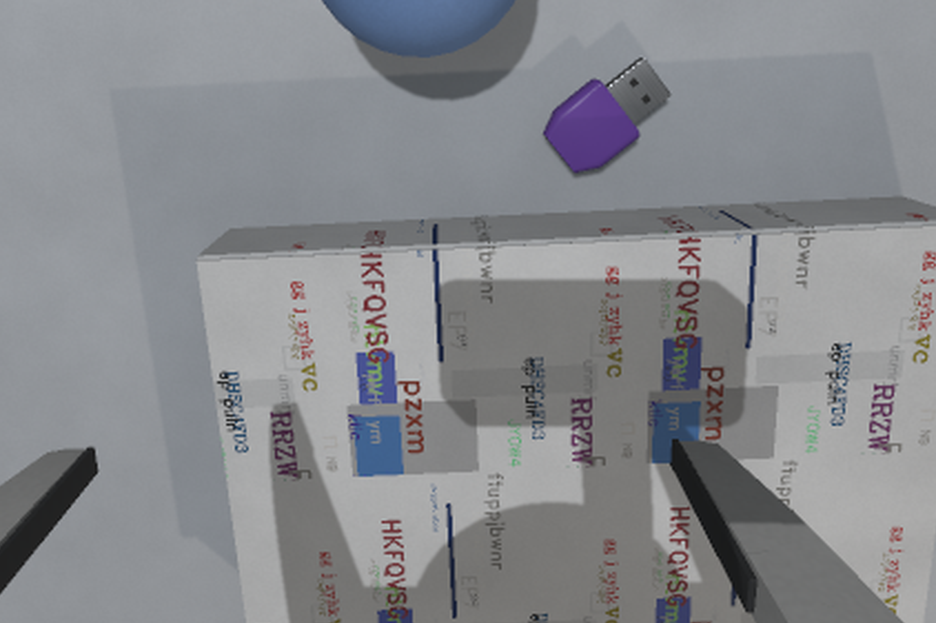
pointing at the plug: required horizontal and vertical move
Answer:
right: 4.8 cm / up: 3.5 cm
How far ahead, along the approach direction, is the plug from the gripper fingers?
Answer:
9.2 cm
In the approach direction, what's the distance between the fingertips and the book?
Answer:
7.1 cm
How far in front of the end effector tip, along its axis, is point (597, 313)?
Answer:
7.2 cm
